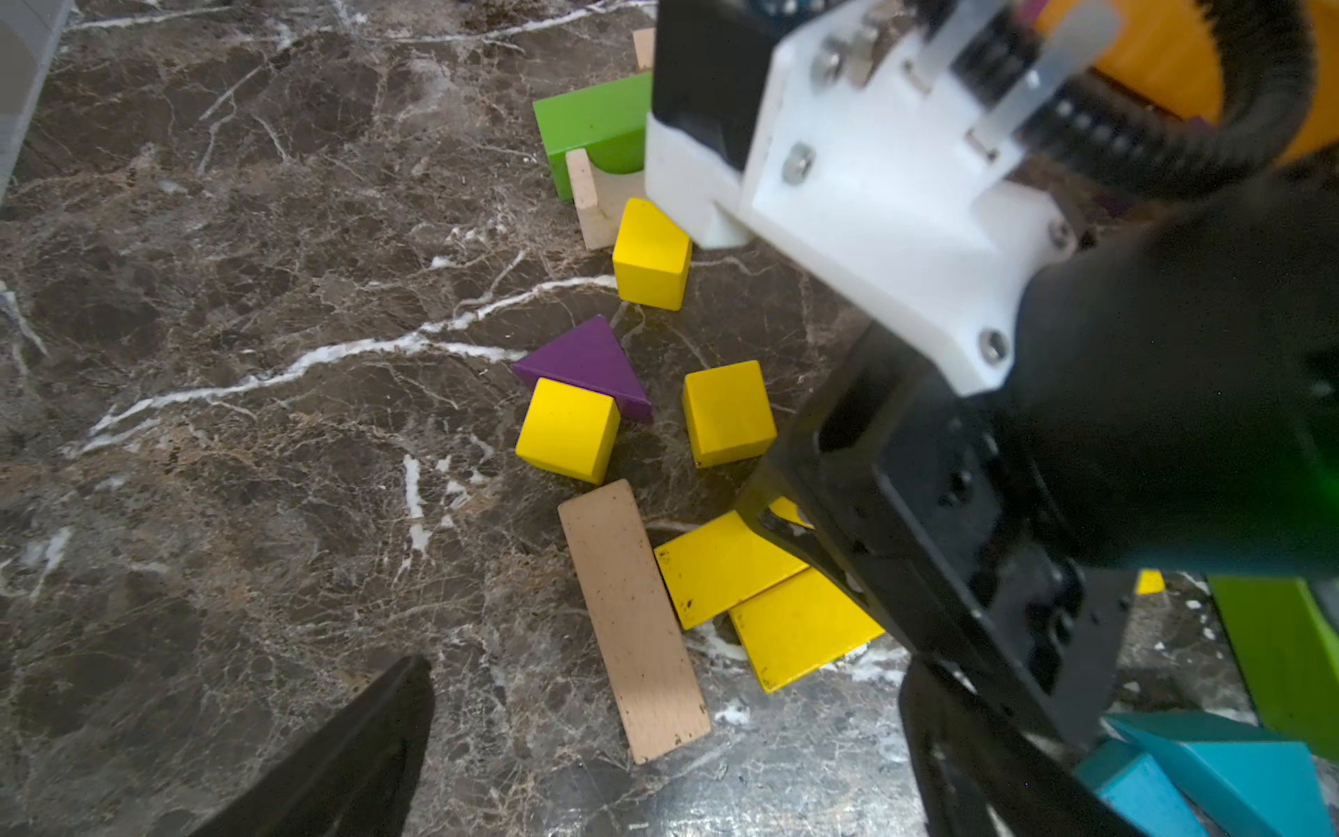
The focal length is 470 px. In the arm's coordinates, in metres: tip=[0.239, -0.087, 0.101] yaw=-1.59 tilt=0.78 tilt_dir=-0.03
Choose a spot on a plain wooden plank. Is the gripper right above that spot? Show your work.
Plain wooden plank: at (657, 692)
Going straight down, the gripper lands at: (662, 634)
Offset right in the picture ≈ -0.003 m
Offset up in the picture ≈ -0.018 m
Picture right, in the arm's axes = (cos(yaw), sin(yaw)) = (cos(-1.59), sin(-1.59)) = (-0.019, -1.000)
Picture up, in the arm's axes = (-sin(yaw), cos(yaw)) = (1.000, -0.019)
Move = offset right × picture right + offset up × picture up = -0.003 × (-0.019, -1.000) + (-0.018) × (1.000, -0.019) = (-0.018, 0.003) m
Target = tip + move = (0.239, -0.087) + (-0.018, 0.003) = (0.221, -0.084) m
Distance to move = √((-0.018)² + 0.003²) = 0.018 m
Lined up (within 0.02 m)? 0.018 < 0.02, so yes
